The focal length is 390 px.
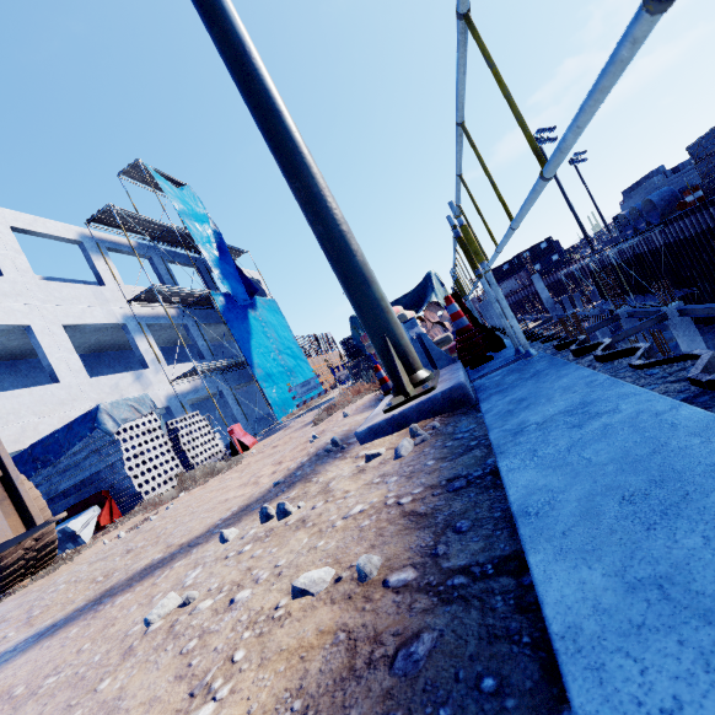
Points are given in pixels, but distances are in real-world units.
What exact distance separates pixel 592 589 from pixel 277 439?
1004 centimetres

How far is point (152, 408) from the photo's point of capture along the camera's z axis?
10.5m

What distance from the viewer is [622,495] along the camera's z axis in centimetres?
92

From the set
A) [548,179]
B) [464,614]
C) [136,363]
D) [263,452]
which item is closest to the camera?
[464,614]

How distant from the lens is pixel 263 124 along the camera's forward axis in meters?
3.76

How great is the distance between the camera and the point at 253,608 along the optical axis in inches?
54.6

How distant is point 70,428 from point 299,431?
18.2 feet

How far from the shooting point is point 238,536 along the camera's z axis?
2.48 meters

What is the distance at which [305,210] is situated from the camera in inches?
148

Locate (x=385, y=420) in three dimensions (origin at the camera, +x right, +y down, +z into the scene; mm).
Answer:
(222, 508, 3105)

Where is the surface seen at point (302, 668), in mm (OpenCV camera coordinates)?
(-131, 754, 931)

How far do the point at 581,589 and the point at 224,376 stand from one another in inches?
874

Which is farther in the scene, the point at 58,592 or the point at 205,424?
the point at 205,424

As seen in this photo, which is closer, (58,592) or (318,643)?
(318,643)

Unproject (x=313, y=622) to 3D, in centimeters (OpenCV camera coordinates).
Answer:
(-12, 75, 110)

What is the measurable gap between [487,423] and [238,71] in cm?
388

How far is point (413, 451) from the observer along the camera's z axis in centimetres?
238

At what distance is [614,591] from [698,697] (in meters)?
0.21

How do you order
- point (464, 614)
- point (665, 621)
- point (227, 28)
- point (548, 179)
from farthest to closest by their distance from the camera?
point (227, 28) > point (548, 179) > point (464, 614) > point (665, 621)

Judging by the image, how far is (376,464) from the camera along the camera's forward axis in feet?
8.12

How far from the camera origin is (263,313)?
2591 cm

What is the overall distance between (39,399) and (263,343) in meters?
12.4

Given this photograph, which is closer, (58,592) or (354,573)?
(354,573)
